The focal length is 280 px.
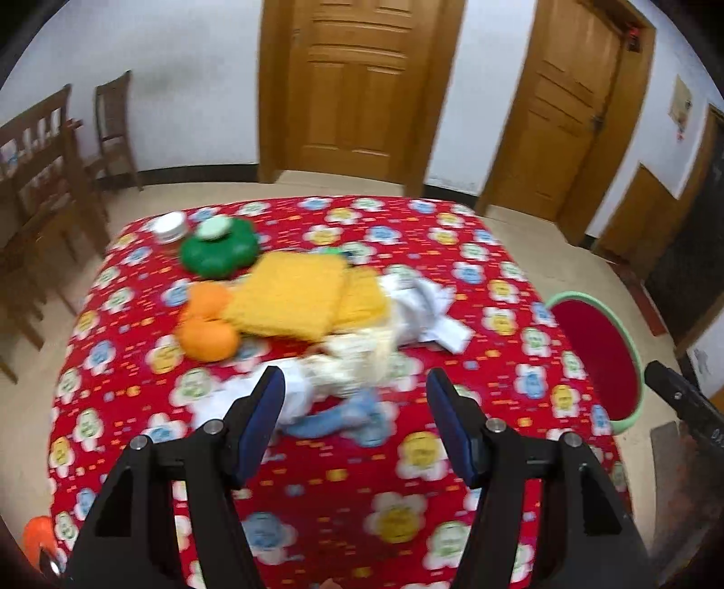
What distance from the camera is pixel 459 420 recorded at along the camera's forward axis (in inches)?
3.13

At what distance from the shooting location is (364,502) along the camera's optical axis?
5.71 inches

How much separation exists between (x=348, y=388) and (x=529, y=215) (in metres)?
2.192

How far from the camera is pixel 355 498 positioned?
0.146 metres

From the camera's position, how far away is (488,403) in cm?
20.1

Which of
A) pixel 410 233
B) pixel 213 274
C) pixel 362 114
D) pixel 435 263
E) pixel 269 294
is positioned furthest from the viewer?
pixel 362 114

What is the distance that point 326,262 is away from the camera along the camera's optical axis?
21.4 centimetres

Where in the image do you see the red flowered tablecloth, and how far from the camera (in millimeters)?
(326, 490), 149 millimeters

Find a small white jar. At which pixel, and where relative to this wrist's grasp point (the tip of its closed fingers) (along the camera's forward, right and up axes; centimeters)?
(169, 227), offset (11.9, -21.1, 11.6)

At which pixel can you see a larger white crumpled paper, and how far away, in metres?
[426,313], 0.210 metres

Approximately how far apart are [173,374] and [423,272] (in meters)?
0.266

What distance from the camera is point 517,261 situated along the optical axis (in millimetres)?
1338

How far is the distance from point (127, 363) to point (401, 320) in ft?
0.802

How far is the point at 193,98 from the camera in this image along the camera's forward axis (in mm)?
1060

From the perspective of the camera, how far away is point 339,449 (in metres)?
0.169

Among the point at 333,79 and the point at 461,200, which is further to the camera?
the point at 461,200

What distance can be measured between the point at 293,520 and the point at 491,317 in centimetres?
25.3

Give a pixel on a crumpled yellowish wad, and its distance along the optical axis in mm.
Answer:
[358, 358], 162 mm

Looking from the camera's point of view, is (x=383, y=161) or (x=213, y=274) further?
(x=383, y=161)

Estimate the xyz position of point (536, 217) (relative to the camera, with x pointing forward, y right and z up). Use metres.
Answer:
(1.785, 1.390, 0.641)

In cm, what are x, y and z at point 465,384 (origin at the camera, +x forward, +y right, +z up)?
(21.2, 8.8, -7.0)

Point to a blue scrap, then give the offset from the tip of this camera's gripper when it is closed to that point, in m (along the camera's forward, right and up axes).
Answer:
(344, 419), offset (0.030, -0.009, -0.039)
